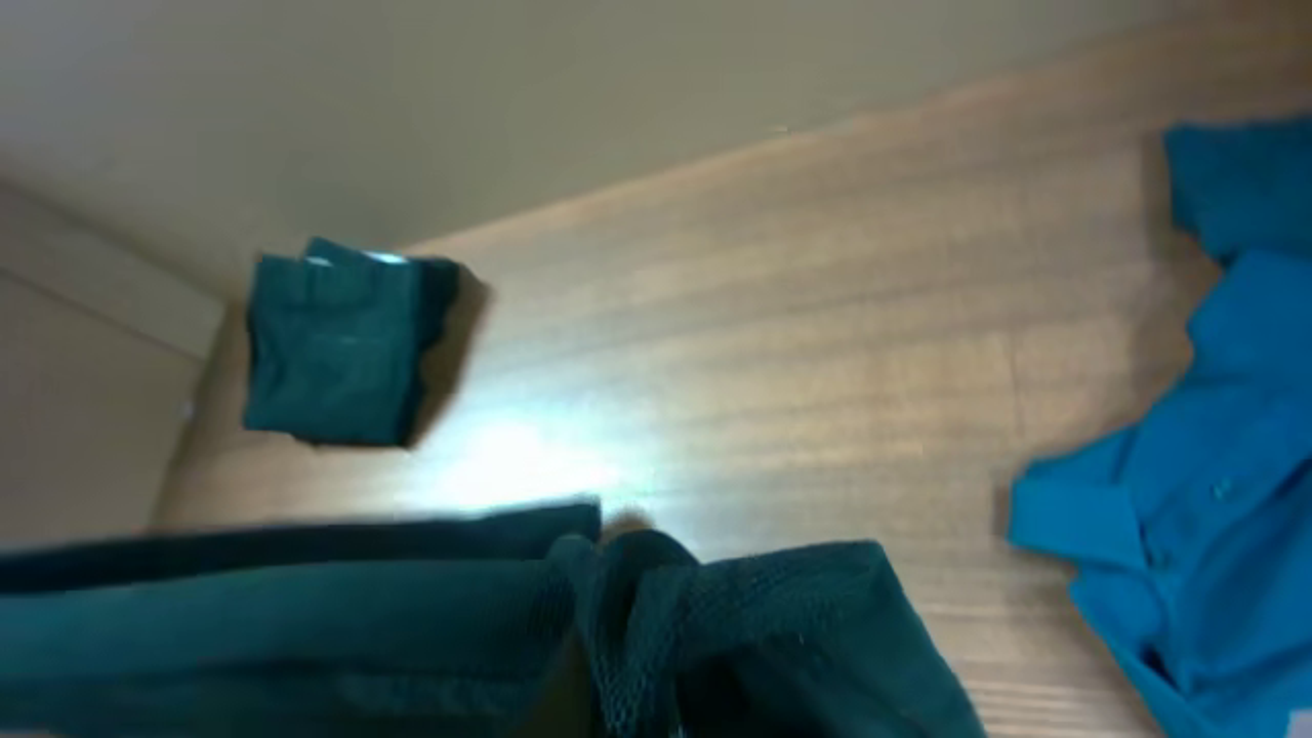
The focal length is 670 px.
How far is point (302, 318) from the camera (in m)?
0.829
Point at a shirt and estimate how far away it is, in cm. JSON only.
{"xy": [1173, 505], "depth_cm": 42.6}
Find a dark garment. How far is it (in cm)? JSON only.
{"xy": [349, 308], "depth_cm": 81.3}
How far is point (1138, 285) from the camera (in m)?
0.524
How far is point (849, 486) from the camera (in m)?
0.552
